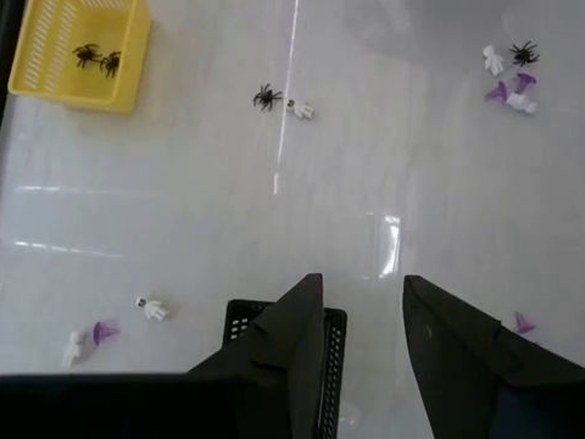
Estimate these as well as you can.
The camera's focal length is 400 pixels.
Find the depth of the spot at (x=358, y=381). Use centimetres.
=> Approx. 40.2 cm
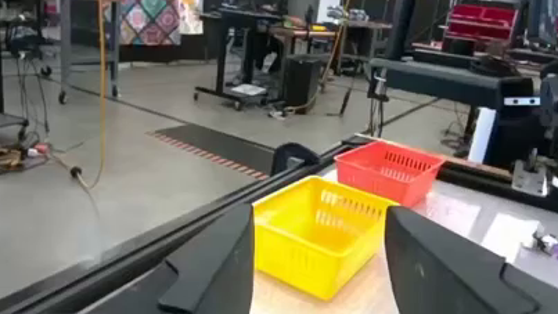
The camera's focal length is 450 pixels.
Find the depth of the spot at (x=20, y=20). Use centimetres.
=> Approx. 337.6 cm
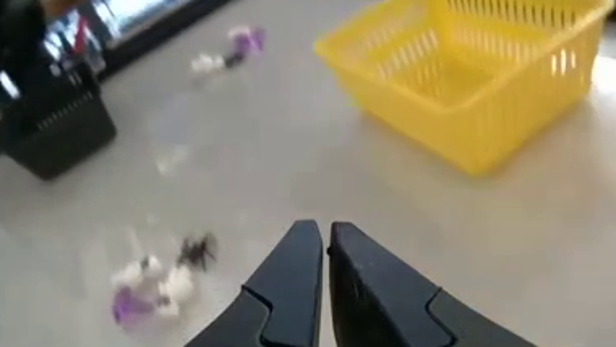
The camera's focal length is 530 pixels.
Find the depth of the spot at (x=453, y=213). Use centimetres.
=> Approx. 27.2 cm
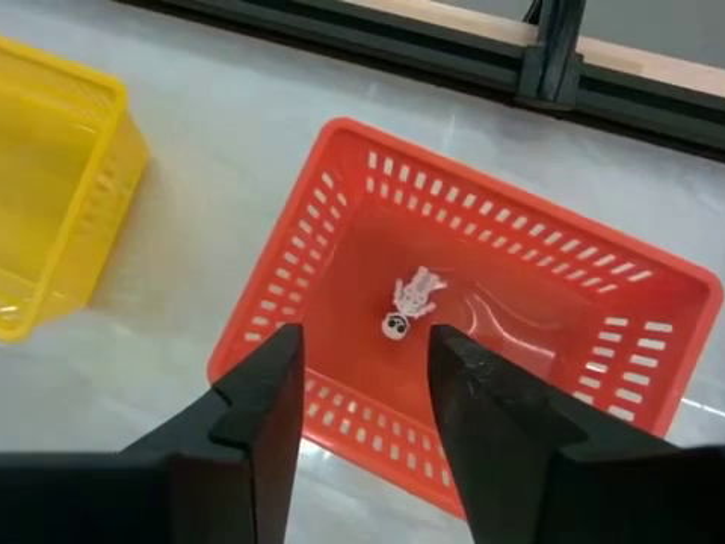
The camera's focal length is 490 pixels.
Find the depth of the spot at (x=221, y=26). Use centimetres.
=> Approx. 25.2 cm
